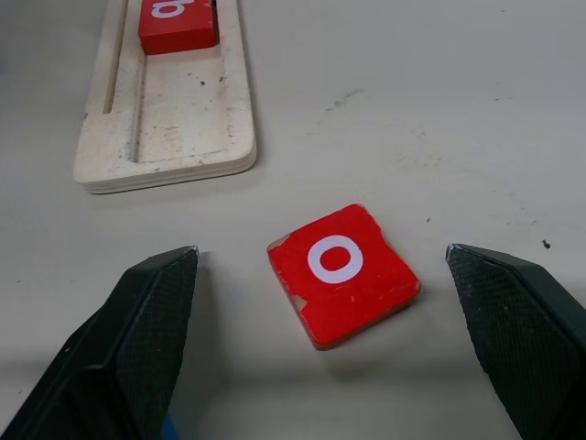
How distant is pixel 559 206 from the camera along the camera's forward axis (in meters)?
0.10

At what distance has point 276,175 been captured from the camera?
0.381ft

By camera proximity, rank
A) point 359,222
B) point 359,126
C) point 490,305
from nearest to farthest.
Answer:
point 490,305
point 359,222
point 359,126

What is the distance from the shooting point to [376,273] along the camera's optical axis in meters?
0.09

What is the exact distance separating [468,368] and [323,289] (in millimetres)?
39

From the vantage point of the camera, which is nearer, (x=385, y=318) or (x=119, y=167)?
(x=385, y=318)

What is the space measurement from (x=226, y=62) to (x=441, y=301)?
0.11 metres

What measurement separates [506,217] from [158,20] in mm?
151

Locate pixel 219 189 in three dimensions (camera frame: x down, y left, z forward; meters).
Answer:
(-0.010, 0.022, 0.115)

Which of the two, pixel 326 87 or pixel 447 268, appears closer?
pixel 447 268

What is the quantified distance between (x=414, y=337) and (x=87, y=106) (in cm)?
13.5

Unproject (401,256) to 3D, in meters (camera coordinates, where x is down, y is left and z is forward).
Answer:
(0.010, -0.032, 0.100)

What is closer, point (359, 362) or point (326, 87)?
point (359, 362)

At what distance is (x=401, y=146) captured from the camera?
0.392 feet

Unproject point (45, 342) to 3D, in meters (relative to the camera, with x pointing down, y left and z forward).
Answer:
(0.031, 0.063, 0.092)

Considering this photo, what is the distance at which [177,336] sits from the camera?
0.280 feet

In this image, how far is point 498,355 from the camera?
0.249 feet

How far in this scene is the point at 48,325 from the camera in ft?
0.31

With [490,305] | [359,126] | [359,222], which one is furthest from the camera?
[359,126]

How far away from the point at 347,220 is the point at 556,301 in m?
0.05

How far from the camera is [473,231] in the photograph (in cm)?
10.2

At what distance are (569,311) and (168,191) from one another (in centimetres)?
10.6

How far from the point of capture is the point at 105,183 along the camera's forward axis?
11.5cm
